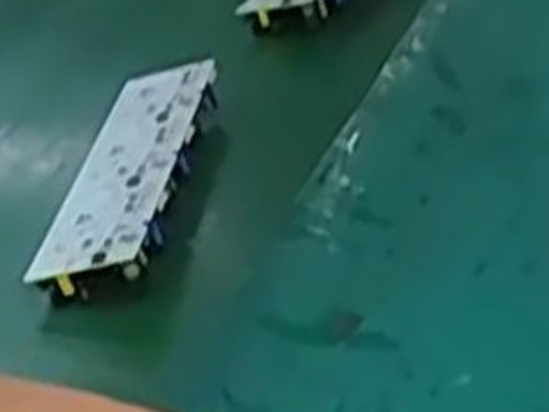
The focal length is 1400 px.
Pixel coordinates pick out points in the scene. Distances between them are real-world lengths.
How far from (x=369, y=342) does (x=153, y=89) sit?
303 mm

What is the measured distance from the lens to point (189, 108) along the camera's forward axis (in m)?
0.873

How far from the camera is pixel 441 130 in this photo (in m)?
0.862

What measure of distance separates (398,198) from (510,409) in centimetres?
18.8

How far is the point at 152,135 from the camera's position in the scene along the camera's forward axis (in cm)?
84.6

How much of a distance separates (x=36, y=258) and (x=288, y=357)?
0.165 m

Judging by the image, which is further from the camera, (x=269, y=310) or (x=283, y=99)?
(x=283, y=99)

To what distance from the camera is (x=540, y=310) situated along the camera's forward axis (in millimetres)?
689

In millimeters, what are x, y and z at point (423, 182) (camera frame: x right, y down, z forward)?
(84, -13, 784)

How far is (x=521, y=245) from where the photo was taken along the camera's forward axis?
74.3 centimetres

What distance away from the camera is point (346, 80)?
1.038 m

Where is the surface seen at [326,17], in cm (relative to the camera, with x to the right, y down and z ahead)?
(3.9, -14.2, 104.9)

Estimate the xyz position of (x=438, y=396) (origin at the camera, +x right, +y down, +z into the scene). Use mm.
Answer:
(74, 86, 630)

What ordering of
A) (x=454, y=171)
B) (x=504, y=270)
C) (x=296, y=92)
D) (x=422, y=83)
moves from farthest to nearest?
(x=296, y=92)
(x=422, y=83)
(x=454, y=171)
(x=504, y=270)

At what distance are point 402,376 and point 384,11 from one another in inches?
19.95

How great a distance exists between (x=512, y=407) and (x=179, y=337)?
166 mm

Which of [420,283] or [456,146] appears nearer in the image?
[420,283]

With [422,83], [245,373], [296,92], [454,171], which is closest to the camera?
[245,373]

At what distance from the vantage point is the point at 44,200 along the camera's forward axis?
814mm

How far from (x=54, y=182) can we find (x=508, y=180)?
26.9 centimetres

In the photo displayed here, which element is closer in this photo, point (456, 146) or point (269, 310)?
point (269, 310)

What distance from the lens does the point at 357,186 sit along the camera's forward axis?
790 millimetres

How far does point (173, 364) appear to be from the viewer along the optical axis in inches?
26.03
